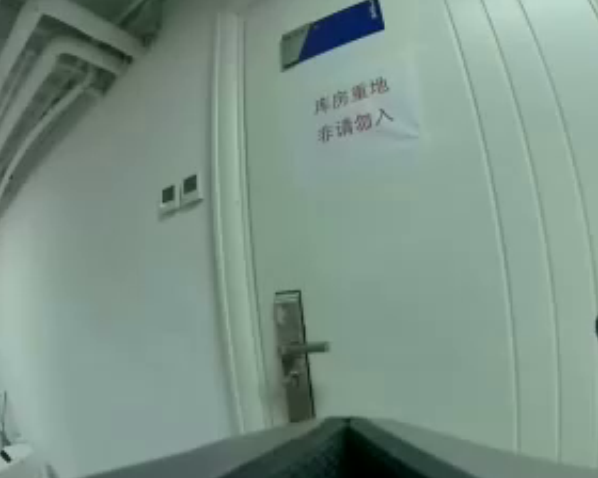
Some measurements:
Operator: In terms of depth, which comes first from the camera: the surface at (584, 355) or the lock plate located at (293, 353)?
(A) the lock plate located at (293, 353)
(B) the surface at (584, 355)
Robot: B
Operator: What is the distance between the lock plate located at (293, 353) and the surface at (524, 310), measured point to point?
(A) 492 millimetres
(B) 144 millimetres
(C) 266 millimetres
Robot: A
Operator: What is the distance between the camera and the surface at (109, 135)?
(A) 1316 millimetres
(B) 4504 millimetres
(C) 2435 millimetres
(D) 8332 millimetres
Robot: A
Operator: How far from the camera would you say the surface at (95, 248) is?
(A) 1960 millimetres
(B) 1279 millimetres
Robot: B
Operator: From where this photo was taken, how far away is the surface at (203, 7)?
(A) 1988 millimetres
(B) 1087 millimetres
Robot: B
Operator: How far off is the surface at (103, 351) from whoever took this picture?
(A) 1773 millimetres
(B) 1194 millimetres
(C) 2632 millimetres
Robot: B
